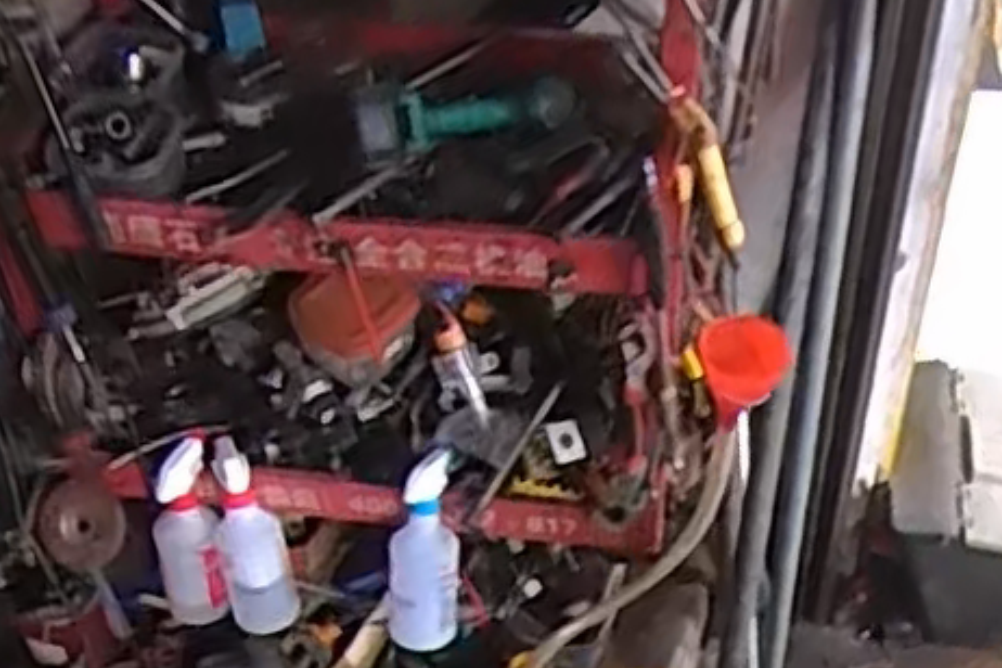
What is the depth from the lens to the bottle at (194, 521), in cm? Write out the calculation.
Opposite edges: (173, 446), (204, 627)
True size parallel to the image plane ~ 20.5 cm
Apparent size = sqrt((204 - 173)**2 + (627 - 446)**2) = 184 px
Focal length ~ 1320 px
Distance from the camera = focal length * true size / apparent size = 1320 * 20.5 / 184 = 147.1 cm
